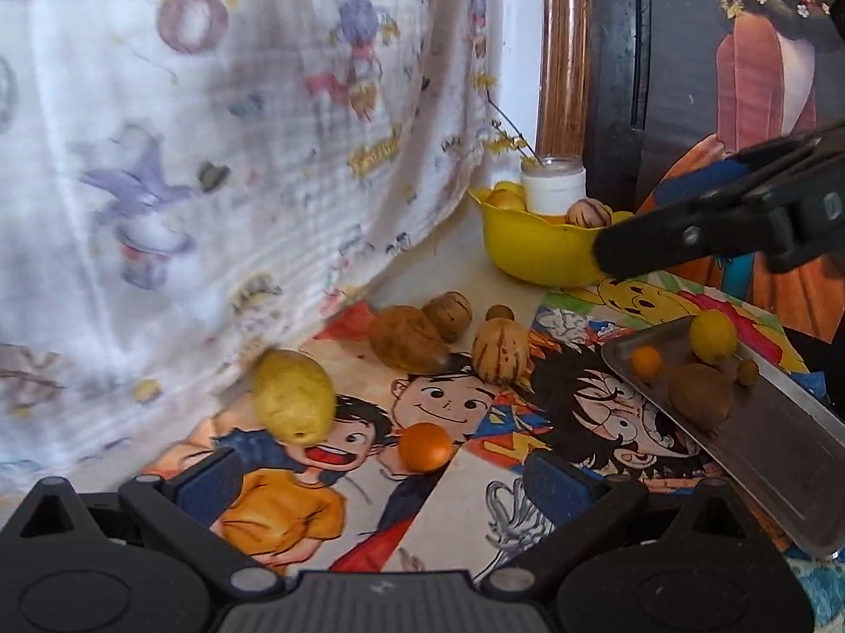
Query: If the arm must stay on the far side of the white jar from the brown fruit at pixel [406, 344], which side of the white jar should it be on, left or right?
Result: right
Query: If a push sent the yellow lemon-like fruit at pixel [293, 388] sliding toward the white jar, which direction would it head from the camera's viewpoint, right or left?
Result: right
